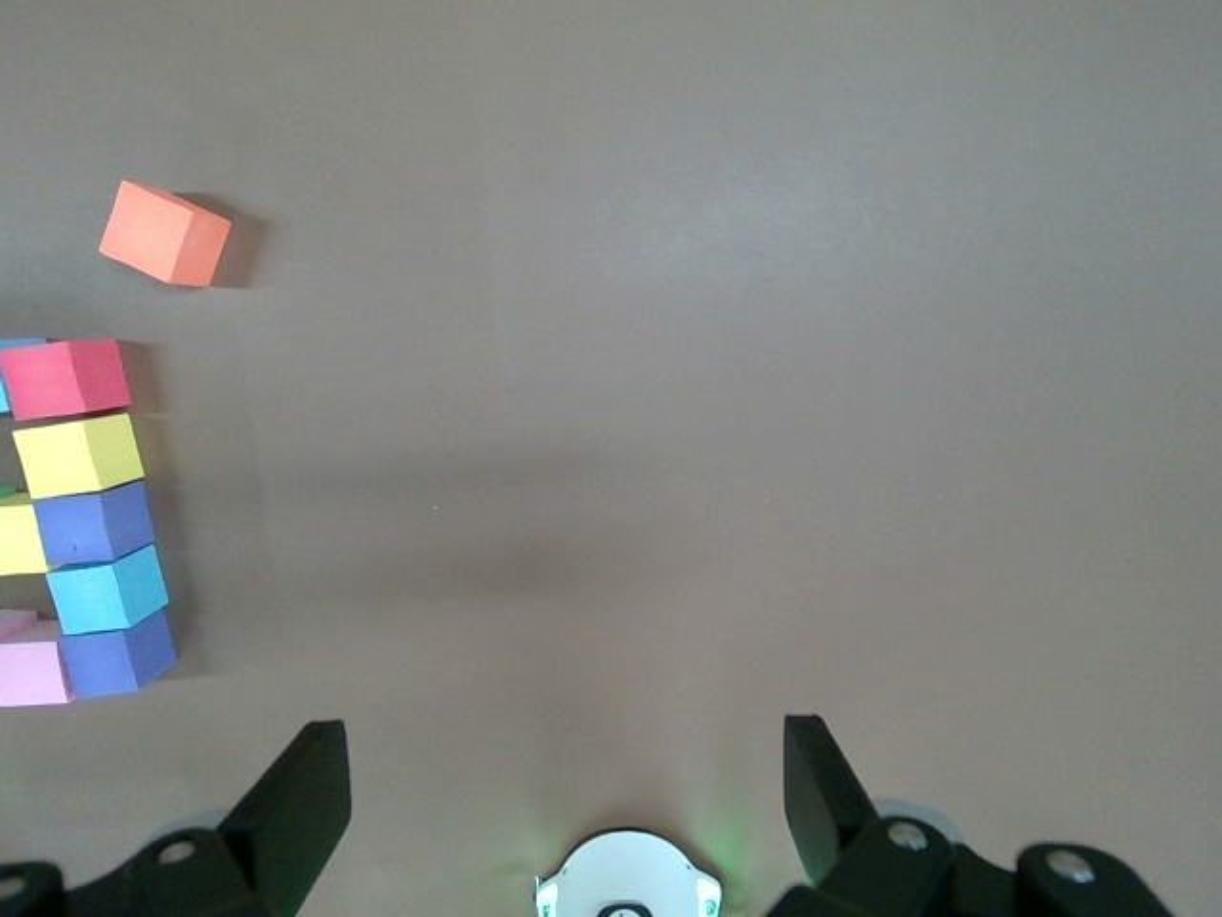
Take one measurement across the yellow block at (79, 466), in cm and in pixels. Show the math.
Real size: about 6.0 cm
Edge pixels: (73, 422), (84, 492)
Apparent size = sqrt((84 - 73)^2 + (492 - 422)^2) = 71 px
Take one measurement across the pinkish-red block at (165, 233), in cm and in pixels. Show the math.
Real size: about 6.6 cm
Edge pixels: (151, 275), (177, 198)
Apparent size = sqrt((177 - 151)^2 + (275 - 198)^2) = 81 px
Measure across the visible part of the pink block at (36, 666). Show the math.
Real size: about 7.2 cm
Edge pixels: (36, 623), (36, 703)
Apparent size = 703 - 623 = 80 px
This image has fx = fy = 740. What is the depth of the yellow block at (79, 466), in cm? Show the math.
Distance from the camera = focal length * real size / apparent size = 740 * 6.0 / 71 = 62.5 cm
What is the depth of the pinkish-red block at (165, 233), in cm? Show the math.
Distance from the camera = focal length * real size / apparent size = 740 * 6.6 / 81 = 60.3 cm
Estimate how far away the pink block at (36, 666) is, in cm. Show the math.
Distance from the camera = focal length * real size / apparent size = 740 * 7.2 / 80 = 66.6 cm
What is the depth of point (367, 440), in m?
0.68
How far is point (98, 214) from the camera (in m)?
0.64
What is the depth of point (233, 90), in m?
0.62
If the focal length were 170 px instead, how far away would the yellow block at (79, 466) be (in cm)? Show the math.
Distance from the camera = focal length * real size / apparent size = 170 * 6.0 / 71 = 14.4 cm
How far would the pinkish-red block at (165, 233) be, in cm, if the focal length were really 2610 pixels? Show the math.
Distance from the camera = focal length * real size / apparent size = 2610 * 6.6 / 81 = 212.7 cm
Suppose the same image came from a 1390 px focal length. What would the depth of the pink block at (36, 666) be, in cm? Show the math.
Distance from the camera = focal length * real size / apparent size = 1390 * 7.2 / 80 = 125.1 cm
